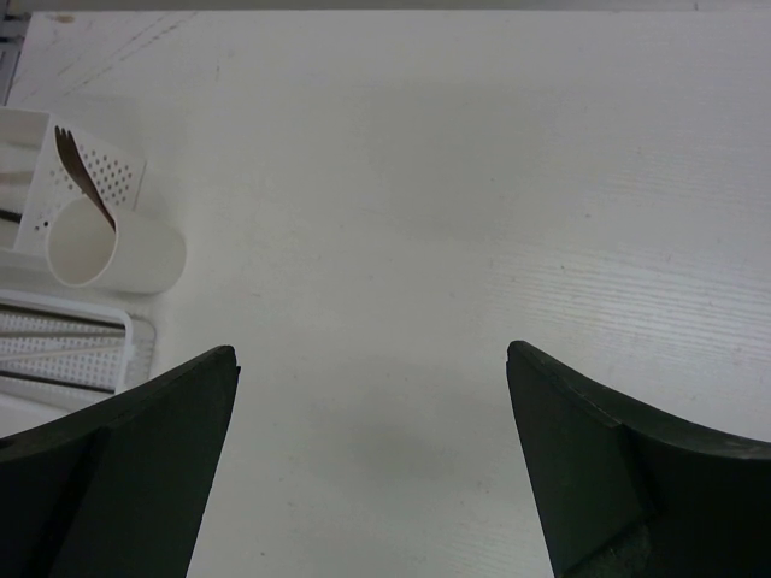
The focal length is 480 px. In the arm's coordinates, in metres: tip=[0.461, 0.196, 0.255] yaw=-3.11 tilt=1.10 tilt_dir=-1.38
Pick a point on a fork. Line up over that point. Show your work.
Fork: at (74, 165)
Where the gripper would land: (469, 374)
Gap right in the picture ≈ -0.266 m
Gap up in the picture ≈ 0.153 m
Picture right, in the arm's axes = (cos(yaw), sin(yaw)) = (cos(-3.11), sin(-3.11)) = (-1.000, -0.032)
Picture up, in the arm's axes = (-sin(yaw), cos(yaw)) = (0.032, -1.000)
Move = gap right * picture right + gap up * picture up = -0.266 * (-1.000, -0.032) + 0.153 * (0.032, -1.000) = (0.271, -0.144) m
Target = tip + move = (0.461, 0.196) + (0.271, -0.144) = (0.732, 0.052) m
Distance to move = sqrt(0.271^2 + (-0.144)^2) = 0.307 m
Lined up to begin with (within 0.02 m)? 0.307 >= 0.02, so no
